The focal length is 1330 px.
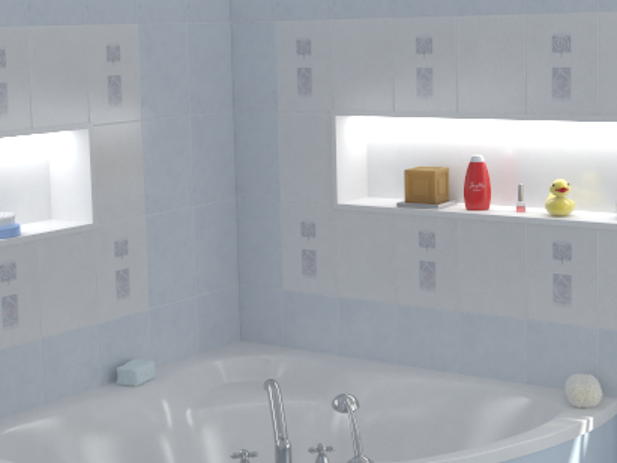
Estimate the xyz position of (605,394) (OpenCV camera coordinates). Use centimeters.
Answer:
(95, 52, 428)

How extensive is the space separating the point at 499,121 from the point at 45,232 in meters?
1.58

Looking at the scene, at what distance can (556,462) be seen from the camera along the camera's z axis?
13.0ft

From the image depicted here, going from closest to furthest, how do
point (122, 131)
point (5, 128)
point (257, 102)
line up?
point (5, 128)
point (122, 131)
point (257, 102)

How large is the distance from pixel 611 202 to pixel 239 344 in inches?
60.5

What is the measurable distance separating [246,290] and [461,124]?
1.07 m

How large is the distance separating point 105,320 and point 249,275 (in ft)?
2.37

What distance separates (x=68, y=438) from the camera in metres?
4.28

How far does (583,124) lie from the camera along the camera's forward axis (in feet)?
14.4

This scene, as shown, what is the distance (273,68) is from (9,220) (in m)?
1.20

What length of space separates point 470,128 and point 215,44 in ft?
3.29

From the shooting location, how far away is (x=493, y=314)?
4.48 metres

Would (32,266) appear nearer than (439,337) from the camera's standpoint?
Yes

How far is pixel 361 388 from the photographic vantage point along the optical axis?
460 centimetres

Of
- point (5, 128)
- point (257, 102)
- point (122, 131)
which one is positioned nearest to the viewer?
point (5, 128)

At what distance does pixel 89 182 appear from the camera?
4437 mm

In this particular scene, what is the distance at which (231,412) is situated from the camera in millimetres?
4596

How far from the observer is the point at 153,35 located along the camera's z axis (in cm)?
463

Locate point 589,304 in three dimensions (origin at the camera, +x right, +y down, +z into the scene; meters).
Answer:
(0.90, 0.23, 4.27)

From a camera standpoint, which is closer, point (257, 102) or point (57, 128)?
point (57, 128)

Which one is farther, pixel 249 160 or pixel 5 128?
pixel 249 160

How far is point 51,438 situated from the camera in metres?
4.24

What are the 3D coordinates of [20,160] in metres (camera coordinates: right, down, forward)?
(-0.96, -0.24, 4.43)
